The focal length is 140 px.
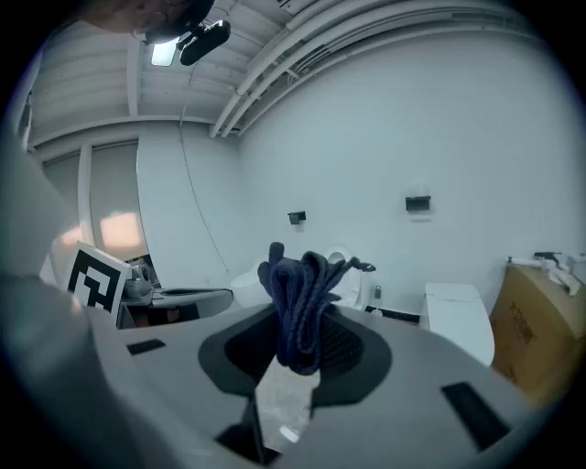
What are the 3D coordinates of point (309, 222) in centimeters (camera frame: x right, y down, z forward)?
(14.3, -14.5, 150.6)

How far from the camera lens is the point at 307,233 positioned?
5.106ft

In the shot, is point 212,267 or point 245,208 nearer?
point 212,267

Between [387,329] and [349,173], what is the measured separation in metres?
1.270

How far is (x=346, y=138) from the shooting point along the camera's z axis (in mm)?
1026

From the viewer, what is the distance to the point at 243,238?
218.4 cm

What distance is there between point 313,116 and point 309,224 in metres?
1.152

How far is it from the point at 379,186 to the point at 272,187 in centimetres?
128.0

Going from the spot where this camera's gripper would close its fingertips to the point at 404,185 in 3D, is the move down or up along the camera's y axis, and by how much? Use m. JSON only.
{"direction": "up", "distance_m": 0.426}

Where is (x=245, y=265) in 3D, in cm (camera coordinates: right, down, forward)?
(-83.6, 49.7, 220.0)

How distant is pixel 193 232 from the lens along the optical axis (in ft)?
5.425

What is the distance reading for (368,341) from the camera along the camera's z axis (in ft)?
0.171

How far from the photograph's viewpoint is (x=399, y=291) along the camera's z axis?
3.304 ft

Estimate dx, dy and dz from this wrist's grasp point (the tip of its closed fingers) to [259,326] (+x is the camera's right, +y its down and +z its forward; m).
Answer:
(-0.016, 0.003, -0.031)

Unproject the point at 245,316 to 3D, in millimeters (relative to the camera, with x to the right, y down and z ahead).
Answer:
(-31, 51, 77)

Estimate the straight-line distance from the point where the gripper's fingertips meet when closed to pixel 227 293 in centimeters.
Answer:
11.7

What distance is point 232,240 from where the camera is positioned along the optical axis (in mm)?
2057

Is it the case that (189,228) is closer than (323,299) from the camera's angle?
No

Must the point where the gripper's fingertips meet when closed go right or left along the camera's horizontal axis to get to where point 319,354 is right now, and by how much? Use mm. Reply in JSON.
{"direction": "right", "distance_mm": 24}

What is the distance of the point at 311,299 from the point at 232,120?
2360mm

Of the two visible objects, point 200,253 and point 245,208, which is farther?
point 245,208

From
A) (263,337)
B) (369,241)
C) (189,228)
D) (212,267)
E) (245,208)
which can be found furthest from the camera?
(245,208)

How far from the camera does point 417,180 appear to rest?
0.770 meters

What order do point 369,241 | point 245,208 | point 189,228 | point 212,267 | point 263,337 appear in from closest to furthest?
point 263,337, point 369,241, point 189,228, point 212,267, point 245,208

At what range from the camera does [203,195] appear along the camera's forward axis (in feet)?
5.711

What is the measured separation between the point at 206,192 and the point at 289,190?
1251 millimetres

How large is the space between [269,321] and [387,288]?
137.4cm
